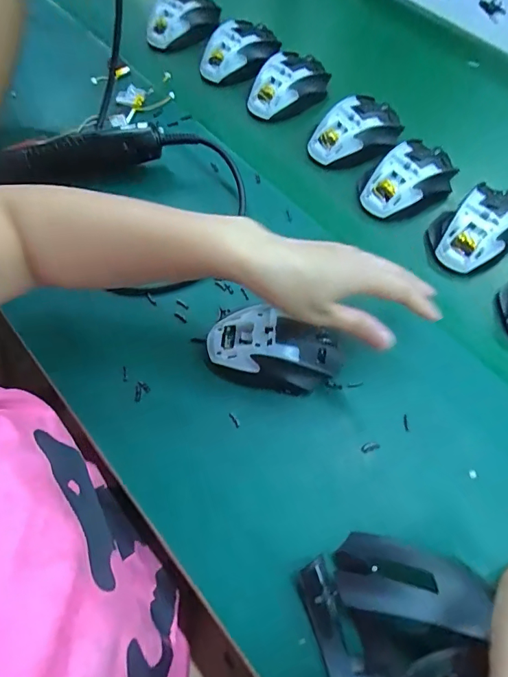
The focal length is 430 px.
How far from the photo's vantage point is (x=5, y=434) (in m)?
0.229

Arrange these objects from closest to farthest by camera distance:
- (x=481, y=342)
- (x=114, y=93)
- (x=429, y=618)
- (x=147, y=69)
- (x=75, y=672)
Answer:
(x=75, y=672), (x=429, y=618), (x=481, y=342), (x=114, y=93), (x=147, y=69)

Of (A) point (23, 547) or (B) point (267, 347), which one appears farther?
(B) point (267, 347)

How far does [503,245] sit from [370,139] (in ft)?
0.616

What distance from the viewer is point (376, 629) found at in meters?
0.281

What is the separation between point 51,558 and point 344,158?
18.41 inches

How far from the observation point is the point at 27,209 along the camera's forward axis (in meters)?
0.293

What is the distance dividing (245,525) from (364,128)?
0.430 meters

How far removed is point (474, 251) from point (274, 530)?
1.055ft

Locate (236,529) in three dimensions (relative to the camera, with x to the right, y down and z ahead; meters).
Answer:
(-0.014, 0.151, 0.342)

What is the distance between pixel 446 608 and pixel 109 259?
1.061 feet

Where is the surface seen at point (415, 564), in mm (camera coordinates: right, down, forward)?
(111, 156, 300)

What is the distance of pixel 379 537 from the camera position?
0.321 m

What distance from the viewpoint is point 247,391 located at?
0.373m

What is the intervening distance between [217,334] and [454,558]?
0.814 feet

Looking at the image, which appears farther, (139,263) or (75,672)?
(139,263)

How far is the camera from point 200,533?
1.120 ft

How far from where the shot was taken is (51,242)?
0.990 ft

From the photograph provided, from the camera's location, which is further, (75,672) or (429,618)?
(429,618)

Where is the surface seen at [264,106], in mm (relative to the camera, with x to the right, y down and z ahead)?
(13, -280, 526)

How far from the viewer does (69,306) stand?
0.418 m

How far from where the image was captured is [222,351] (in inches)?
14.68

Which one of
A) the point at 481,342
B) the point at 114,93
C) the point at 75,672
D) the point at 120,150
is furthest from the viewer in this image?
the point at 114,93
